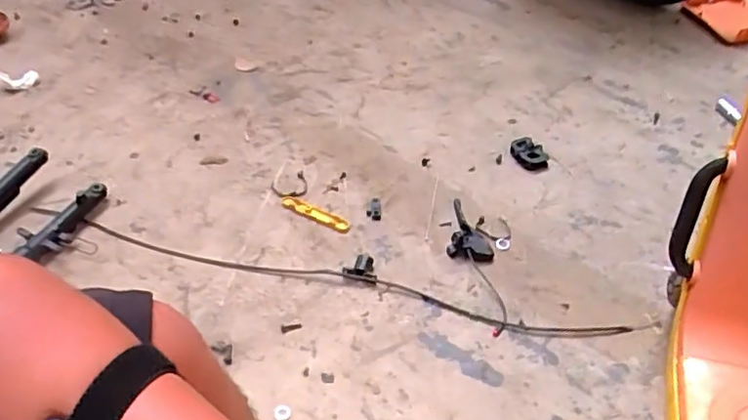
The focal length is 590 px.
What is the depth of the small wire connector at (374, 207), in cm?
113.9
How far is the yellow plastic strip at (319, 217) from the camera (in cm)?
113.6
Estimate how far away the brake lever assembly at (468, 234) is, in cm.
110.0
